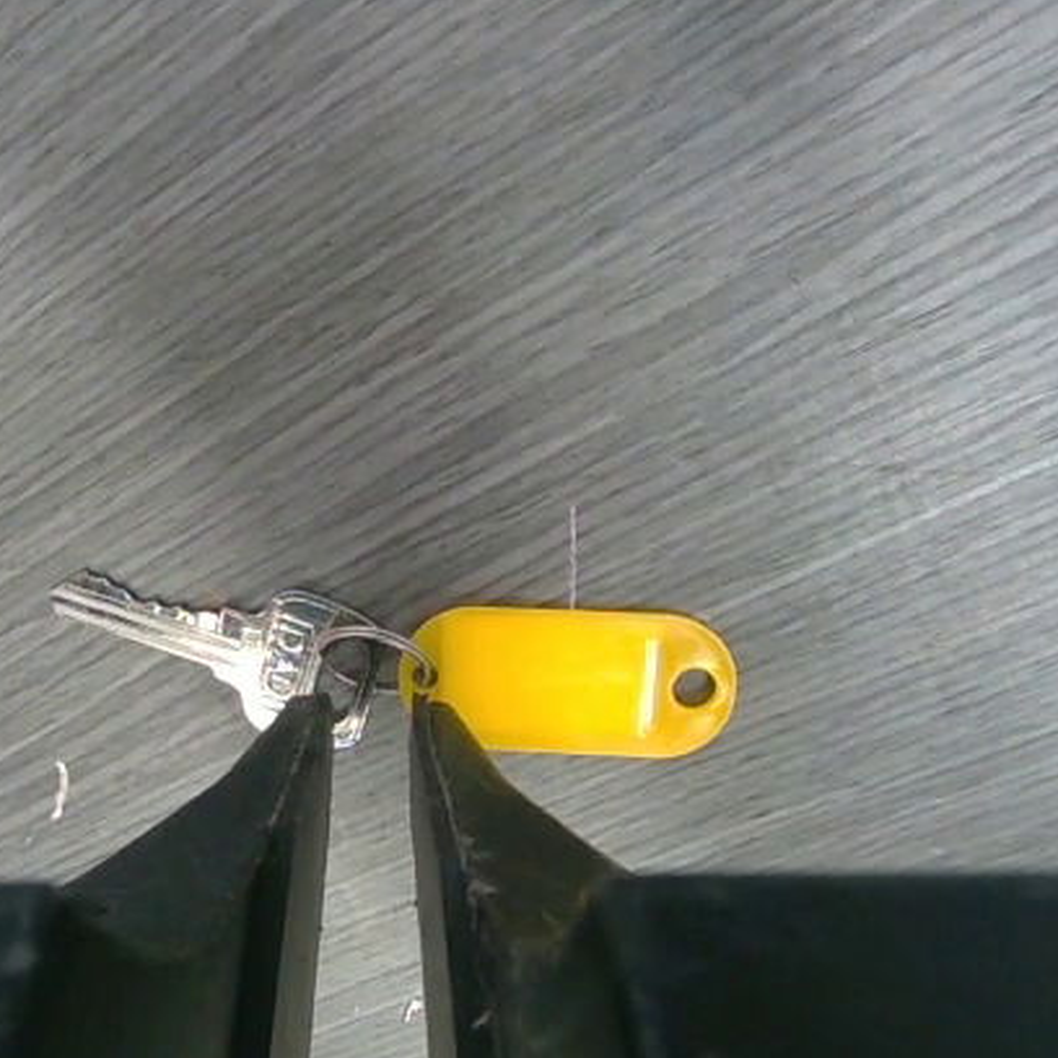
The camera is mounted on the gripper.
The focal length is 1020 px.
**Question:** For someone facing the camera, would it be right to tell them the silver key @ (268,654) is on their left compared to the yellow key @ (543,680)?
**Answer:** no

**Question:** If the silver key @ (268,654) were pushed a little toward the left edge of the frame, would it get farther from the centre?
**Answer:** yes

